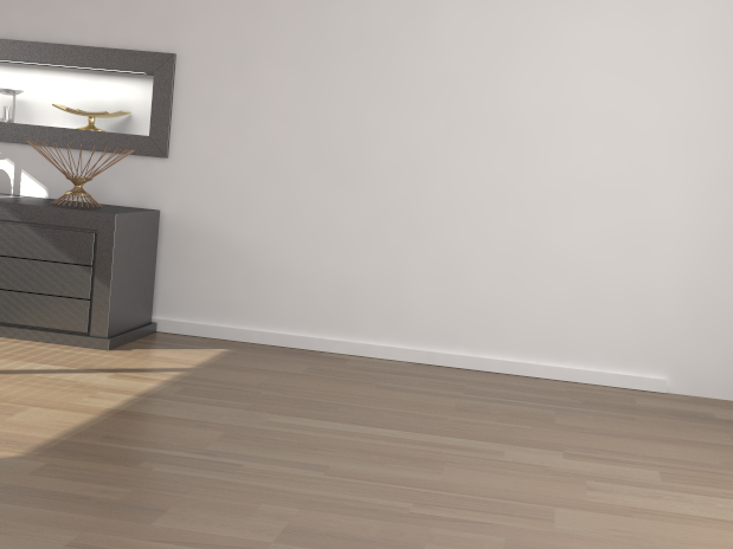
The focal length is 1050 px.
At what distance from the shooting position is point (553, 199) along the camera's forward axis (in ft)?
16.0

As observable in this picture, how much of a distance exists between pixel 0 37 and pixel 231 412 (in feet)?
8.56

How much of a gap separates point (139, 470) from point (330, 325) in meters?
2.10

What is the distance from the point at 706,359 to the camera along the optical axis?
15.7 ft

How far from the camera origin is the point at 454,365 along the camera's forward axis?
16.4 ft

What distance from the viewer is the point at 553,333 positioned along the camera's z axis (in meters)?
4.92

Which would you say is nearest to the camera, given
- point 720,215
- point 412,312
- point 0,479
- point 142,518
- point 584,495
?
point 142,518

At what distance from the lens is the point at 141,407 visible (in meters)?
3.81

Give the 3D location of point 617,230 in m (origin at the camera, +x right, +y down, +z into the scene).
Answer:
(1.17, -0.21, 4.82)

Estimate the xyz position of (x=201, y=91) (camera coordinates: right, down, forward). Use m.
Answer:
(-0.80, -0.89, 5.14)

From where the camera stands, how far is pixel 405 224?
5.01 metres

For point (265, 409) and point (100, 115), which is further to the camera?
point (100, 115)

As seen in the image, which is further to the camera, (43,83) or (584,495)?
(43,83)

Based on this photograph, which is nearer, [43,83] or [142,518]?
[142,518]

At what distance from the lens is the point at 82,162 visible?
5295 millimetres

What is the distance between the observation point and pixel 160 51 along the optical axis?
5.16 meters

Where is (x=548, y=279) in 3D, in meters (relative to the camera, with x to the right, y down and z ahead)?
(0.86, 0.03, 4.90)

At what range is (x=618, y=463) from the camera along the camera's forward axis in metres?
3.58

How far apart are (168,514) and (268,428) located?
0.91m

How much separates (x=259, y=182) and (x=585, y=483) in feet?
8.02

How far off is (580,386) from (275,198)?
67.3 inches

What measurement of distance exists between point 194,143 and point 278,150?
0.42 meters

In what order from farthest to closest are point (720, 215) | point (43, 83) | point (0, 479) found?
point (43, 83) → point (720, 215) → point (0, 479)
